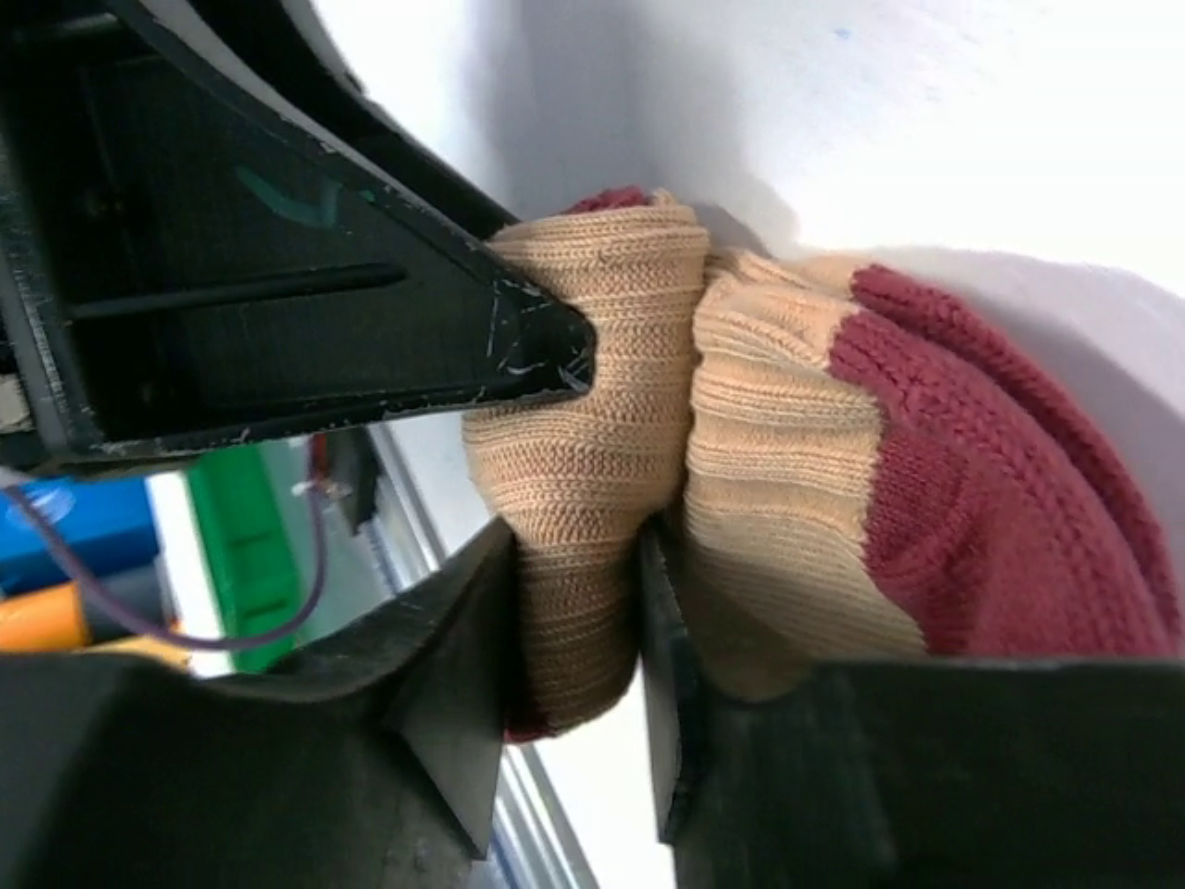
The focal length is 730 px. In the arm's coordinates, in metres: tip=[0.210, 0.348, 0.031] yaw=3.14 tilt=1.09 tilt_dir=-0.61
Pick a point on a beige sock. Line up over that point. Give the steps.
Beige sock: pixel (578, 471)
Spot straight below the gripper: (668, 506)
Error right in the picture ≈ 0.021 m (as if seen from straight overhead; perspective puts the point's pixel left of the landing spot)
Error up in the picture ≈ 0.023 m
Picture right, in the arm's axes = (cos(yaw), sin(yaw)) = (cos(3.14), sin(3.14)) = (-1.000, 0.002)
Picture up, in the arm's axes = (-sin(yaw), cos(yaw)) = (-0.002, -1.000)
Move = error right · picture right + error up · picture up = 0.021 · (-1.000, 0.002) + 0.023 · (-0.002, -1.000) = (-0.021, -0.023) m
New position = tip + move = (0.210, 0.348) + (-0.021, -0.023) = (0.189, 0.325) m
Distance to move = √((-0.021)² + (-0.023)²) = 0.031 m
Already lined up (within 0.02 m)? 0.031 ≥ 0.02, so no
